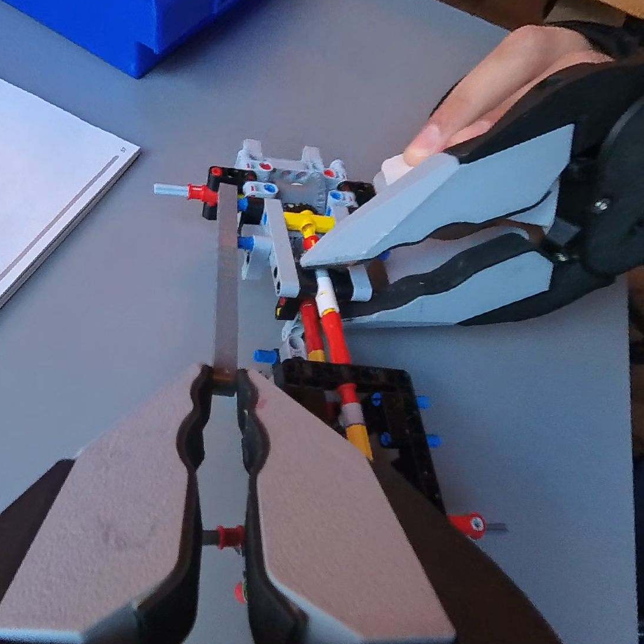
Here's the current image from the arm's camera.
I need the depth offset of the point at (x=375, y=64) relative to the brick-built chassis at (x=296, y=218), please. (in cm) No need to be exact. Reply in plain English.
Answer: From the viewpoint, the point at (x=375, y=64) is farther than the brick-built chassis at (x=296, y=218) by approximately 19 cm.
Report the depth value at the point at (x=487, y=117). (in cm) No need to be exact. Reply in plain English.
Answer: From the lens, the point at (x=487, y=117) is about 23 cm away.
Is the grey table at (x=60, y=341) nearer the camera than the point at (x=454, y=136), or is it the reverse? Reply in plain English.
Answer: Looking at the grey table at (x=60, y=341) and the point at (x=454, y=136), what sits nearer the lens is the grey table at (x=60, y=341).
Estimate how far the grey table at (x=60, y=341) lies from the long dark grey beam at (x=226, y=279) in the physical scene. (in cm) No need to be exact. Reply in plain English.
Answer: From the long dark grey beam at (x=226, y=279) to the grey table at (x=60, y=341) it is 9 cm.
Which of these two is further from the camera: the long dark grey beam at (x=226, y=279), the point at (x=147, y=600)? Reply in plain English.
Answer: Depth comparison of the long dark grey beam at (x=226, y=279) and the point at (x=147, y=600): the farther is the long dark grey beam at (x=226, y=279).
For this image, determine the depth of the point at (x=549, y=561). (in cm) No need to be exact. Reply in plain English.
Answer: The camera sees the point at (x=549, y=561) at a depth of 22 cm.
